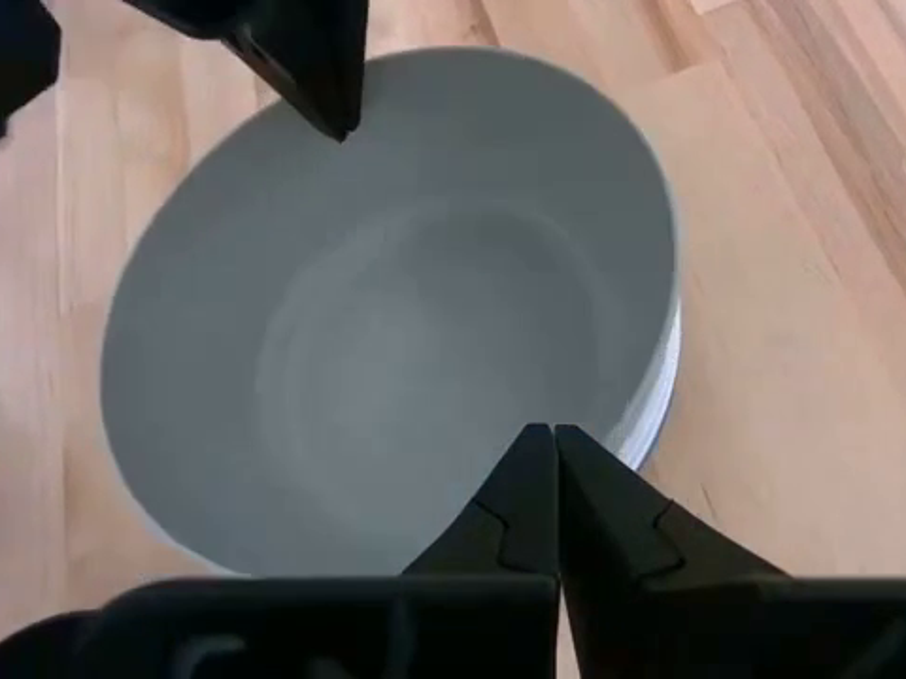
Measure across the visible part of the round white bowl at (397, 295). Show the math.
Physical span ≈ 16.9 cm
Edge pixels: (111, 438), (666, 191)
Span in the image = √((666 − 111)² + (438 − 191)²) = 607 px
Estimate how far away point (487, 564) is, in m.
0.060
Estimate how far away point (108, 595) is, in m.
0.280
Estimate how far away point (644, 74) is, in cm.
29.7
